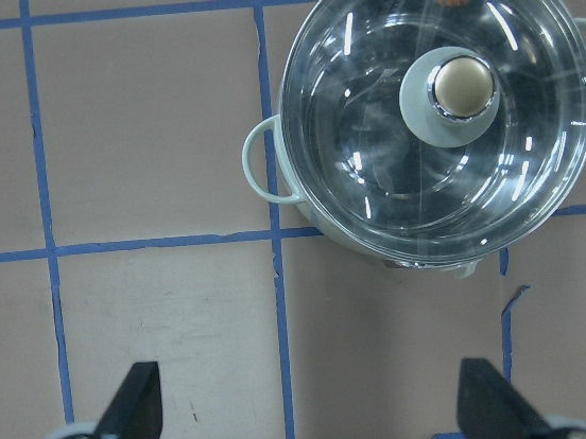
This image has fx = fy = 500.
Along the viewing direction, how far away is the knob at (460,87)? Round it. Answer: approximately 0.31 meters
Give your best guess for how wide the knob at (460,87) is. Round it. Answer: approximately 0.04 meters
